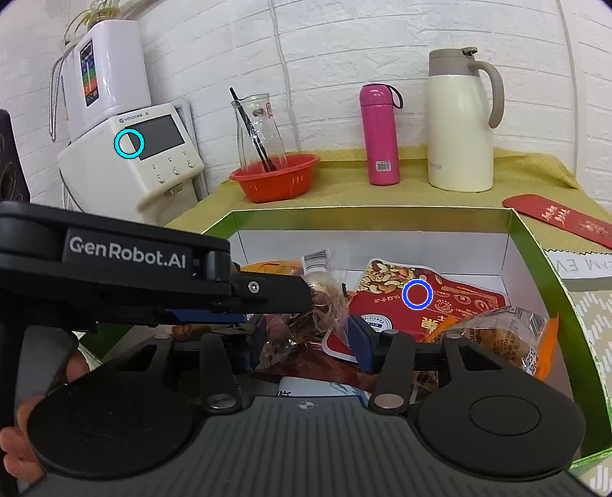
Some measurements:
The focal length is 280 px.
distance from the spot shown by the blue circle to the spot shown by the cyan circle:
0.643 m.
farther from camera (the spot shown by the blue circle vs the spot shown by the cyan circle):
The spot shown by the cyan circle.
